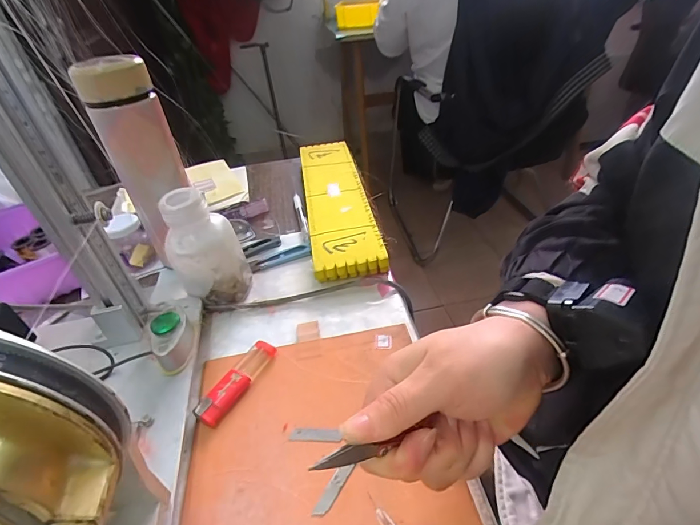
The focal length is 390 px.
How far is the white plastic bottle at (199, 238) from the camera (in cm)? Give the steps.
Endpoints: (175, 189), (228, 304)
Real size ≈ 12.7 cm
Apparent size = √((228 − 175)² + (304 − 189)²) = 127 px
Depth = focal length × real size ÷ apparent size = 390 × 12.7 ÷ 127 = 39.0 cm
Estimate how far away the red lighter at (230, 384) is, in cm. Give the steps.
Endpoints: (270, 344), (201, 421)
Real size ≈ 8.7 cm
Apparent size = √((270 − 201)² + (421 − 344)²) = 103 px
Depth = focal length × real size ÷ apparent size = 390 × 8.7 ÷ 103 = 32.9 cm
